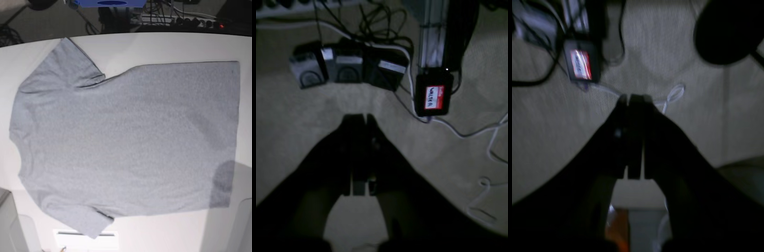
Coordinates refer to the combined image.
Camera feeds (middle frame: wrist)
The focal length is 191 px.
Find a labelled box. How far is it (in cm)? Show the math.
Pixel: (433, 96)
Edges: (431, 116), (436, 68)
Apparent span = √((436 − 431)² + (116 − 68)²) = 48 px
Real span ≈ 15.3 cm
Depth = focal length × real span ÷ apparent span = 191 × 15.3 ÷ 48 = 60.9 cm
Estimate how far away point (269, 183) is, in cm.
95.0
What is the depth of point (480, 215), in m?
1.033
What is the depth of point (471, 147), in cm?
82.2
